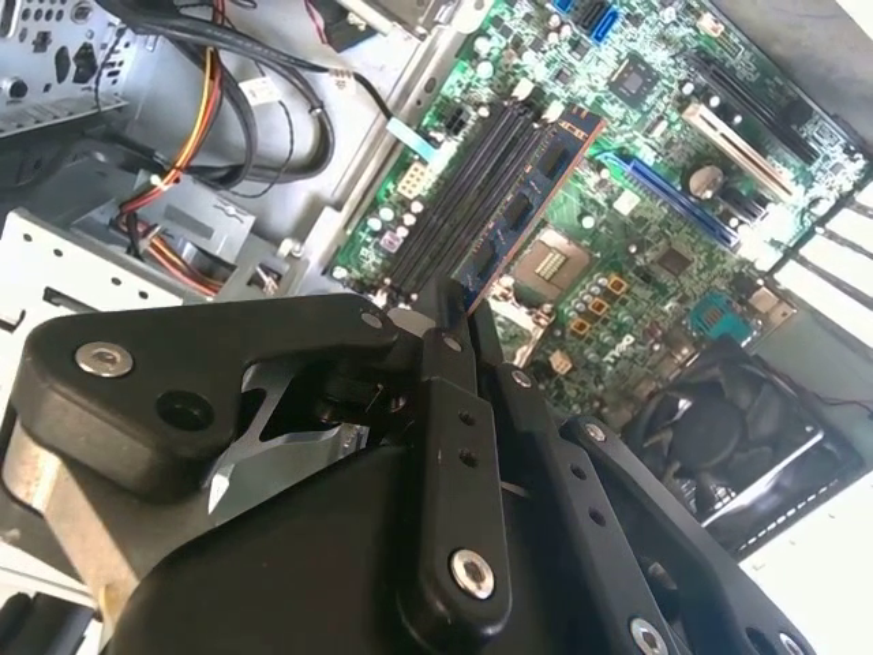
Input: In the camera's frame, what displacement brings the green motherboard at column 711, row 169 to where the processor chip at column 634, row 81 is? Give left/right, up/down and forward/back. Roughly is fine.
Output: left by 5 cm, up by 4 cm, back by 2 cm
Input: Given a maximum jaw aperture of 5 cm, is the processor chip too wide to be grasped between the jaws? Write 1 for yes and 0 for no.
Output: 0
